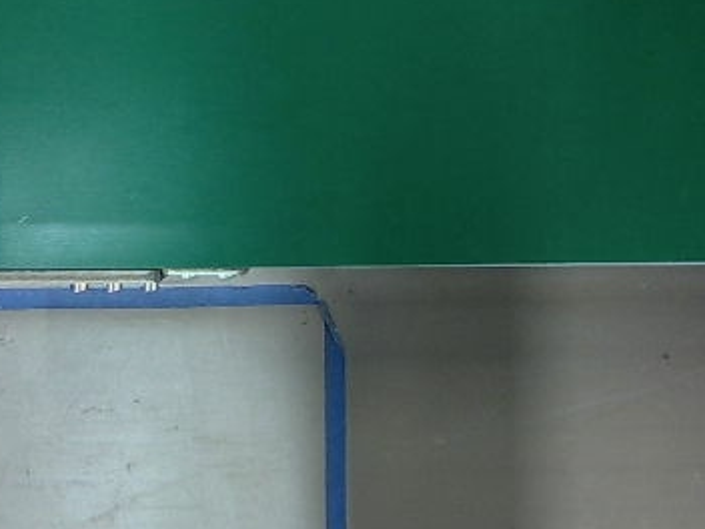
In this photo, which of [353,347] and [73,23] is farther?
[353,347]

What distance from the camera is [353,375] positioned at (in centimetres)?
44.9

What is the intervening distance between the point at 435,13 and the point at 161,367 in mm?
208

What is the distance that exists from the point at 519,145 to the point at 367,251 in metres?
0.073

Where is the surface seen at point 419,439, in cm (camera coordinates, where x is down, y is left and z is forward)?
(8.6, -3.3, 45.4)

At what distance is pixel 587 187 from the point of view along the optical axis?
374mm

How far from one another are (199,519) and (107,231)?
0.543ft

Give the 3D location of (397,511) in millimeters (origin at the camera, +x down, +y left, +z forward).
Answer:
(123, -22, 457)

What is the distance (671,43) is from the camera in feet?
1.213

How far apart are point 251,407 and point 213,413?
19mm

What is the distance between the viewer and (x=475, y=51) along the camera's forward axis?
366mm

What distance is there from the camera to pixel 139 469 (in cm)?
44.9

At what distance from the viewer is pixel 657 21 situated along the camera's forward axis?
369 mm

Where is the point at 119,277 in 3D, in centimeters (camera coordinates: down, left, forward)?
(0.5, 9.3, 36.7)

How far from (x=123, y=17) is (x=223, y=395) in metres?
0.183

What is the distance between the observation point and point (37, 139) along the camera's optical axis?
1.186 ft

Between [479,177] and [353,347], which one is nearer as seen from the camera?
[479,177]

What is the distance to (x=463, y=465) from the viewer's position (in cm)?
45.6

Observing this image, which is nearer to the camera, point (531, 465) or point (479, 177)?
point (479, 177)

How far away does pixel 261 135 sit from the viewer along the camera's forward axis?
0.366 m

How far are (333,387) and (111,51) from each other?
0.616 ft
